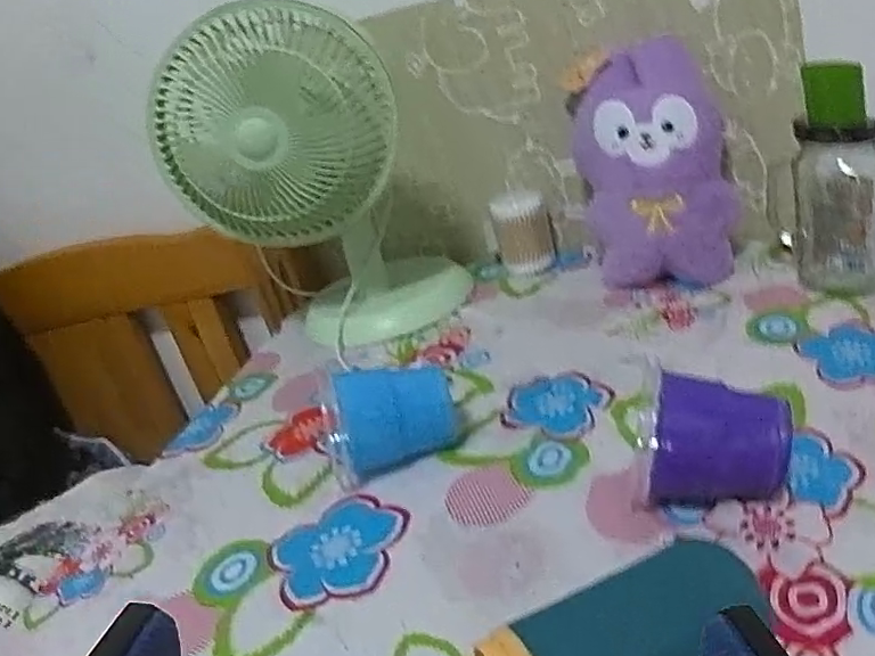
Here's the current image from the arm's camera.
Prompt: To approach the green lid from the side facing the blue cup at (389,419), do I come in from the right or left, in the camera view?
Response: Left

Prompt: In a Cartesian frame with y pointing up over the image, would subtracting the y of the green lid from the y of the blue cup at (389,419) give a negative or positive number?
Response: Negative

Prompt: Suppose the camera faces due south. Is the blue cup at (389,419) on the west or east side of the green lid?
Response: East

Prompt: Which half of the picture (left or right) would you mask so that the purple cup at (718,440) stays visible?
Response: Left

Prompt: Suppose the photo fades out column by column, beginning on the right. Is the purple cup at (718,440) gone before the middle of the picture?
Response: Yes

